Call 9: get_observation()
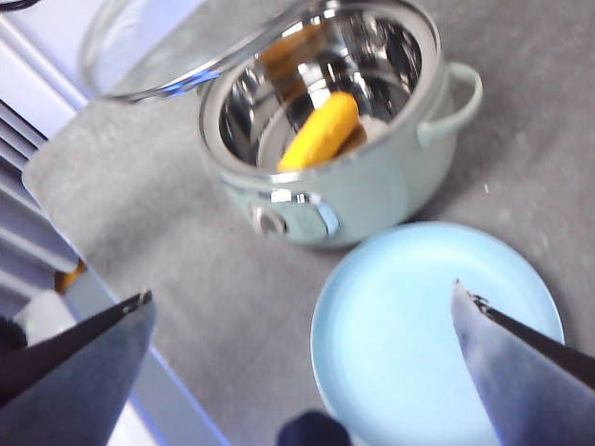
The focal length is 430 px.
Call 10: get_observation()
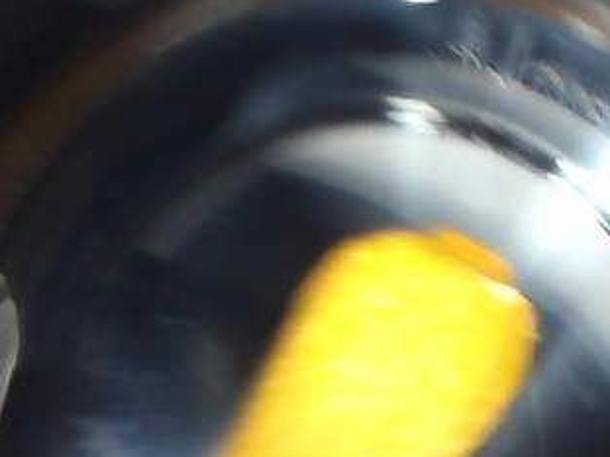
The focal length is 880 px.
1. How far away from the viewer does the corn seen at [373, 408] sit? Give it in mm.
Around 151 mm.
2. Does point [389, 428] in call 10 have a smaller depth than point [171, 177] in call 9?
Yep.
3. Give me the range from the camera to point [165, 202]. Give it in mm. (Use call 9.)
Around 587 mm.
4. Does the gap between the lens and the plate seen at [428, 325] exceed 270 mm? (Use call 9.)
Yep.
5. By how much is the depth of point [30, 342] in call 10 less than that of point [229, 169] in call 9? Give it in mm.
192 mm.
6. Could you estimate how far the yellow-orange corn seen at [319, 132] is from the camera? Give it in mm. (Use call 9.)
Around 426 mm.
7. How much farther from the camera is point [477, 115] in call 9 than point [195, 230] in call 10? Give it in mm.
274 mm.
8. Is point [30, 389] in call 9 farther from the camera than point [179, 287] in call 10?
Nope.
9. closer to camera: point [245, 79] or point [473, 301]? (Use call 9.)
Point [473, 301].
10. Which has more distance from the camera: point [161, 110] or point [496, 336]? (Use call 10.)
Point [161, 110].
